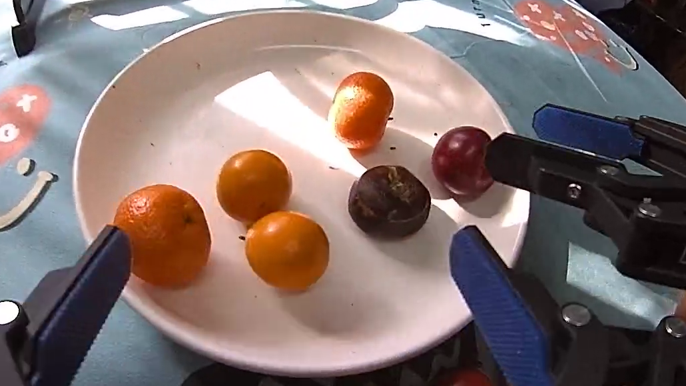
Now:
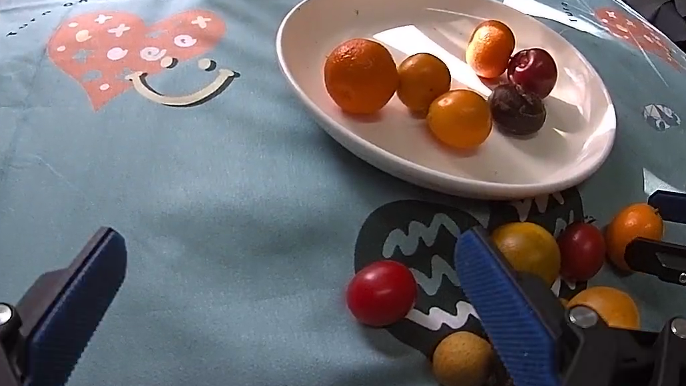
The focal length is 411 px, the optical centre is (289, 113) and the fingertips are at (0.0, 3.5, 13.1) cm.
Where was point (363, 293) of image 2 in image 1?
out of view
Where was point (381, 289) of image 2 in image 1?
out of view
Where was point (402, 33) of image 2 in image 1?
[254, 87]
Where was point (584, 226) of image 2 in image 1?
[467, 374]
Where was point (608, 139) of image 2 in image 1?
[518, 234]
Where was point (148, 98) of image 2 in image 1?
out of view
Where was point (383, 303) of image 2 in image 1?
out of view
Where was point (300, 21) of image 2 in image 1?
[115, 103]
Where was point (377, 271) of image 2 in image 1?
out of view
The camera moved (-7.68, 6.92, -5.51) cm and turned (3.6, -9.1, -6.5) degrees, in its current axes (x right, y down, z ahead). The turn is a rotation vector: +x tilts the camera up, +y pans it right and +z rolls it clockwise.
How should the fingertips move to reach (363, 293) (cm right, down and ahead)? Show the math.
In image 1: out of view, so can't triangulate
Depth ≈ 15.6 cm
Right of the camera ≈ 3.1 cm
Down from the camera ≈ 7.5 cm
Offset = (right, down, depth) - fingertips = (3.1, 7.5, 15.6) - (0.0, 3.5, 13.1) = (3.1, 4.0, 2.5) cm
Between the fingers? no
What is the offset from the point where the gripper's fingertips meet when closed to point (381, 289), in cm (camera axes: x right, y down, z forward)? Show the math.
In image 1: out of view, so can't triangulate
Depth ≈ 15.5 cm
Right of the camera ≈ 3.8 cm
Down from the camera ≈ 7.3 cm
Offset = (right, down, depth) - fingertips = (3.8, 7.3, 15.5) - (0.0, 3.5, 13.1) = (3.8, 3.8, 2.4) cm
Between the fingers? no
